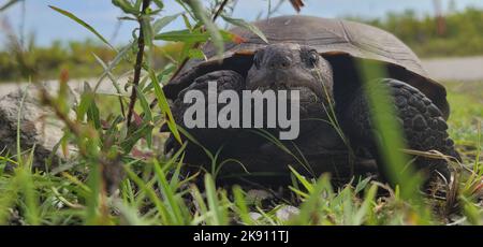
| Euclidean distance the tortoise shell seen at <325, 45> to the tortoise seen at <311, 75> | 6 centimeters |
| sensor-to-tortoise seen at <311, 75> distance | 56 centimeters |
